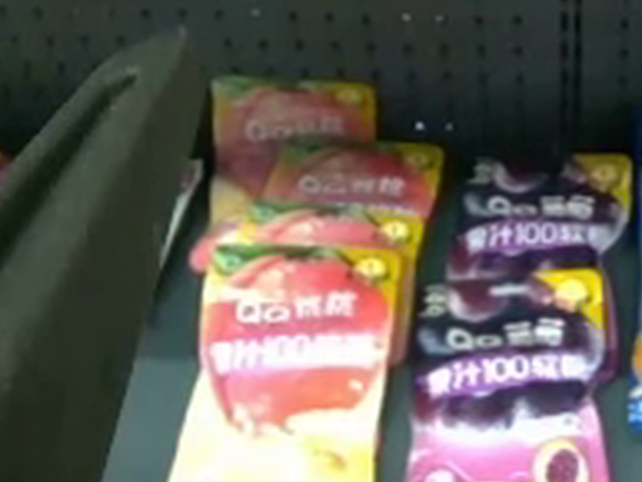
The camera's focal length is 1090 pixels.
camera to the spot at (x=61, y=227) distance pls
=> 9.9 cm.
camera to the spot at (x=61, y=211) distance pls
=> 10.1 cm.
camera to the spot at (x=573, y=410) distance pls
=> 58.7 cm.
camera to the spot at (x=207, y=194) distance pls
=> 76.0 cm.
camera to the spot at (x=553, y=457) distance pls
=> 57.4 cm.
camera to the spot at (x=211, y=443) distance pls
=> 62.4 cm.
